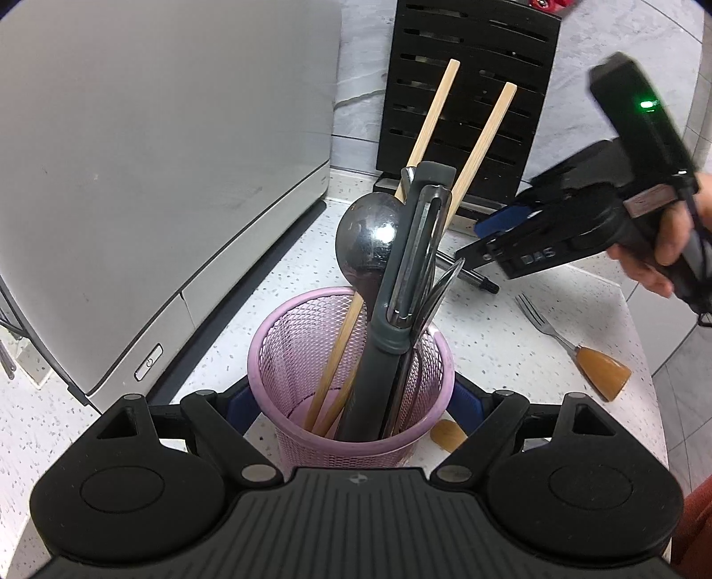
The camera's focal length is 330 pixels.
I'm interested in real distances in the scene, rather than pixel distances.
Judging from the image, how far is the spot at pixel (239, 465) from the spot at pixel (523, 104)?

~35.3 centimetres

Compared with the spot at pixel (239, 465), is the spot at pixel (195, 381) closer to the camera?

No

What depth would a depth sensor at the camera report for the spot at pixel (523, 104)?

~25.4 centimetres

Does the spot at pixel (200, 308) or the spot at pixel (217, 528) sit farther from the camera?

The spot at pixel (200, 308)

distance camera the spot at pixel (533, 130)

~26.8 centimetres

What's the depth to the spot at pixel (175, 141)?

~15.0 centimetres

